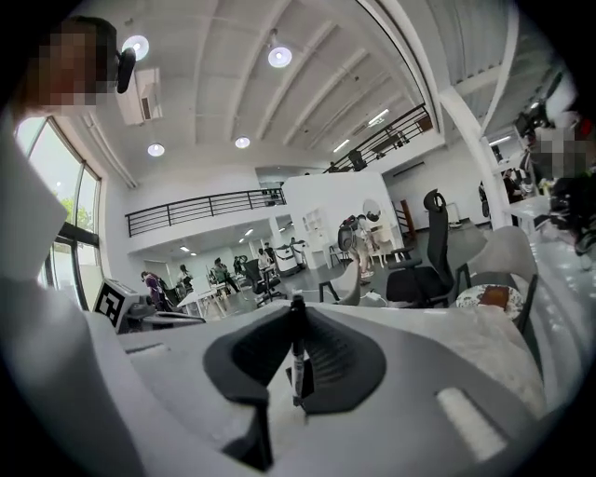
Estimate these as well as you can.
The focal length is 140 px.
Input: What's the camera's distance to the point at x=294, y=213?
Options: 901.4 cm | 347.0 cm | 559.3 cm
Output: 559.3 cm
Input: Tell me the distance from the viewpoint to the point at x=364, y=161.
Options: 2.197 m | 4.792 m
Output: 4.792 m
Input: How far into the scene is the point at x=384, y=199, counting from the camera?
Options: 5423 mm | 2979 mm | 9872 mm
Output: 2979 mm
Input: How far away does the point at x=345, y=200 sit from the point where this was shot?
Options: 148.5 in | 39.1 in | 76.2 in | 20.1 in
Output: 148.5 in
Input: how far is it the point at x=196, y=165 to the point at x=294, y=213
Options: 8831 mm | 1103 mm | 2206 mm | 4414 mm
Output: 4414 mm
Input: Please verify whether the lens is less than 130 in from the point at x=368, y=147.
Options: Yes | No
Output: No
